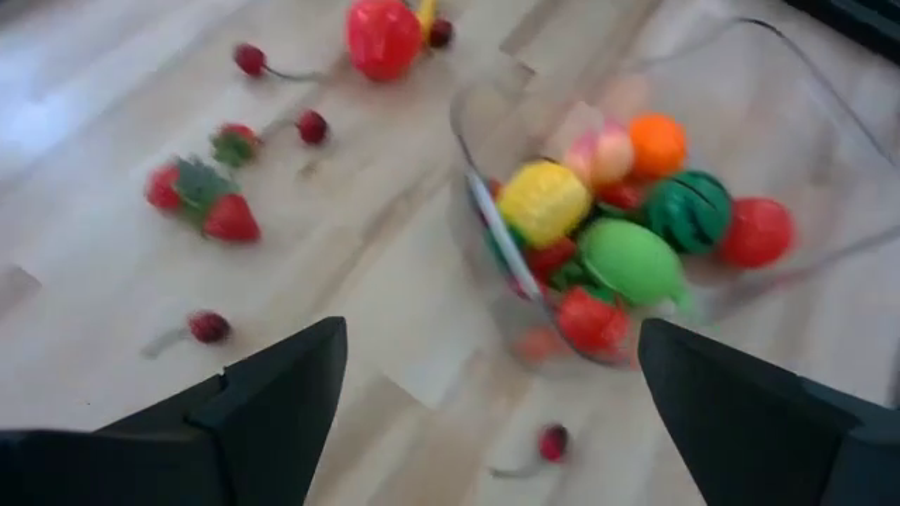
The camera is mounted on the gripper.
With the red berry at column 248, row 54 as the reference, the yellow fruit at column 544, row 197 lies to the right in the picture.
Along the image's vertical axis, the yellow fruit at column 544, row 197 is displaced from the red berry at column 248, row 54 in this direction: down.
